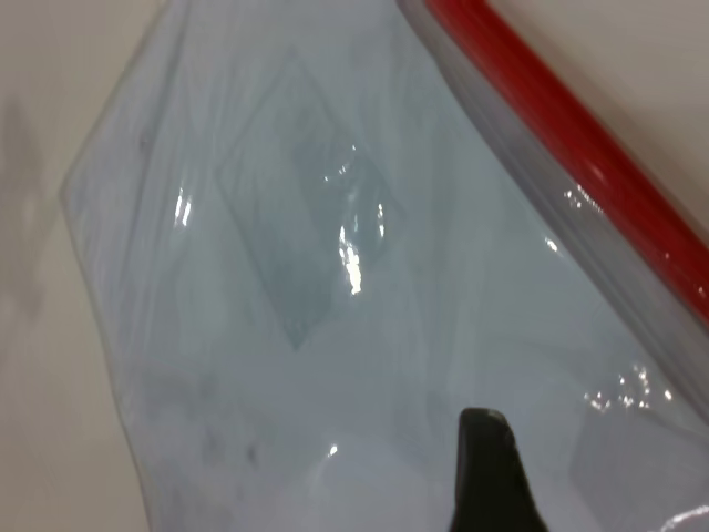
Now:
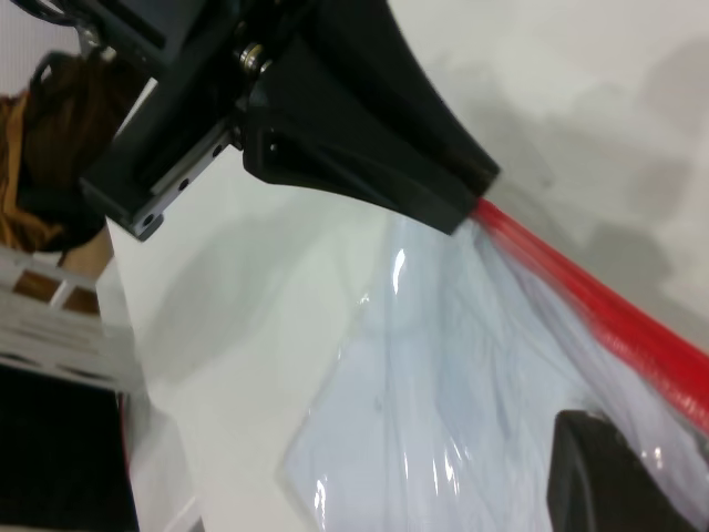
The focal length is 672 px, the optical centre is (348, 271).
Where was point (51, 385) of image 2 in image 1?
out of view
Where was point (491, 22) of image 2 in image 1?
out of view
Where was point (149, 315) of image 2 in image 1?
out of view
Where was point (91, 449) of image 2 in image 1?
out of view
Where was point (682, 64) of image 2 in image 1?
out of view
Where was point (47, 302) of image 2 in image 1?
out of view
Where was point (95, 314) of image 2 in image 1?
out of view
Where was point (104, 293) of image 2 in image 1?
out of view
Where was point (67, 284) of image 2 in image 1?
out of view
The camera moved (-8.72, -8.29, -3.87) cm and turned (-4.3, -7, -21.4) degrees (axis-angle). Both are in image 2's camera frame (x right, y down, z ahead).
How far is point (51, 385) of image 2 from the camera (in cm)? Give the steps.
In image 1: out of view, so can't triangulate
Depth ≈ 107.0 cm
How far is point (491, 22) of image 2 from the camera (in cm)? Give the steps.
In image 1: out of view, so can't triangulate
Depth ≈ 40.8 cm
